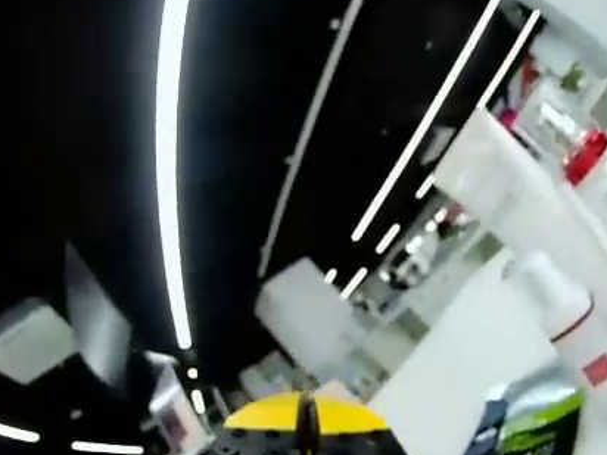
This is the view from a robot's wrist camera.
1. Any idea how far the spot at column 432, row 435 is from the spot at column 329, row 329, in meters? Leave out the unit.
4.05
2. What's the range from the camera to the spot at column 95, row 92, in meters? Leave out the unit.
1.59
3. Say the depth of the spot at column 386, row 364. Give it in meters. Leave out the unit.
3.26
